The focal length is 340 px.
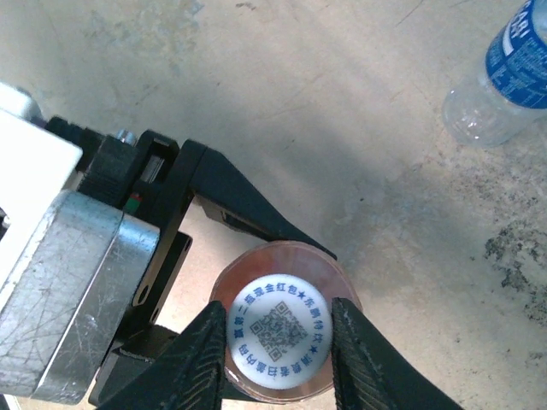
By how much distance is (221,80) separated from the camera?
328 mm

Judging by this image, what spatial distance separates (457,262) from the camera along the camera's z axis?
269 millimetres

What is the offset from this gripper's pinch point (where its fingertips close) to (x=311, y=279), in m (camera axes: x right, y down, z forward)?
(0.010, -0.009, 0.008)

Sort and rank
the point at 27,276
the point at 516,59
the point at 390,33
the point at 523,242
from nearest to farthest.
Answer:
the point at 27,276, the point at 516,59, the point at 523,242, the point at 390,33

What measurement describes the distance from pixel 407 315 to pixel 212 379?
0.22 meters

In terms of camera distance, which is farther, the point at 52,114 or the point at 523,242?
the point at 52,114

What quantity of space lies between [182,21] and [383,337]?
1.228 ft

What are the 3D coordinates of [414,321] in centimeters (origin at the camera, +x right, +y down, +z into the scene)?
(11.1, 9.3, 26.1)

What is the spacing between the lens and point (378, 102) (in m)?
0.31

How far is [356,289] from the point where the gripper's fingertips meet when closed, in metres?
0.19

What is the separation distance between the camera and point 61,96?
1.107ft

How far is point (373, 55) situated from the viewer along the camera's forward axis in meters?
0.32

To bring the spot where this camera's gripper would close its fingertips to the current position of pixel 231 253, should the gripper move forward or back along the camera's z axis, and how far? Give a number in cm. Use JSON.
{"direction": "forward", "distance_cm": 18.9}

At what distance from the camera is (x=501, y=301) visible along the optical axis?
25.9 cm

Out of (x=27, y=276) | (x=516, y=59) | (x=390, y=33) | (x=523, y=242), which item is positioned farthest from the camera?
(x=390, y=33)

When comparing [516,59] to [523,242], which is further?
[523,242]

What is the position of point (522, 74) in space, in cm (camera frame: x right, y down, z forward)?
(15.3, -7.9, 20.3)

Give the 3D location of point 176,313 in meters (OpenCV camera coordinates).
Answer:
(-0.080, 0.092, 0.276)

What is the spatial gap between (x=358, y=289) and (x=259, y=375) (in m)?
0.20

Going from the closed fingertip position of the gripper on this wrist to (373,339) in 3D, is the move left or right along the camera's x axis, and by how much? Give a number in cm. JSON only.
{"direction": "right", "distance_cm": 1.9}

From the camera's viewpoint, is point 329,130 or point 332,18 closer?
point 329,130

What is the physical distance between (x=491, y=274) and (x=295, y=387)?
0.24m

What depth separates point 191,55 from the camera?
1.107ft

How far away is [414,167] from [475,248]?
82 millimetres

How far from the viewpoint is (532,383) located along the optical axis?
0.24 metres

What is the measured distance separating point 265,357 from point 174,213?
0.06 metres

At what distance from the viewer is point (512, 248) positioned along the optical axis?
26.8 cm
